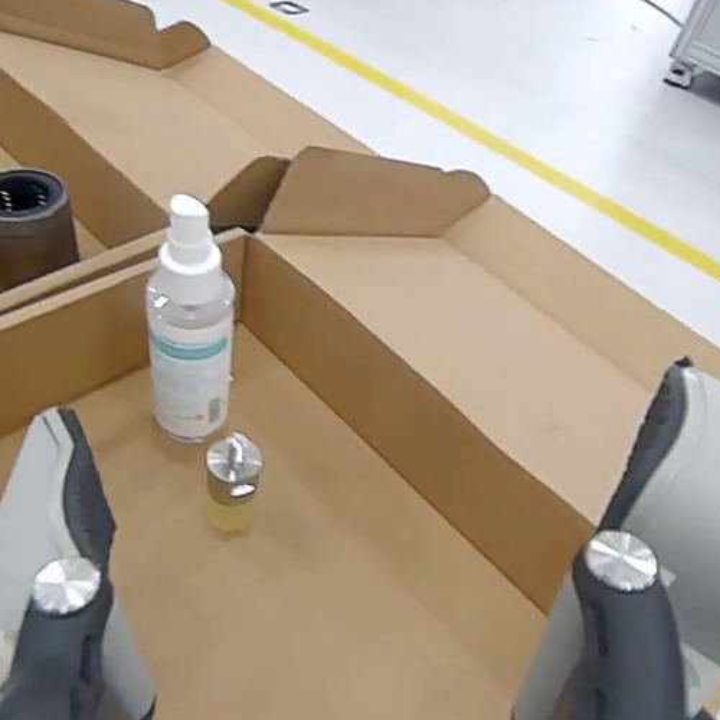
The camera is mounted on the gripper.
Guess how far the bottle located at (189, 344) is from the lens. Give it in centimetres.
31.8

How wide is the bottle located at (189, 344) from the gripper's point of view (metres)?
0.039

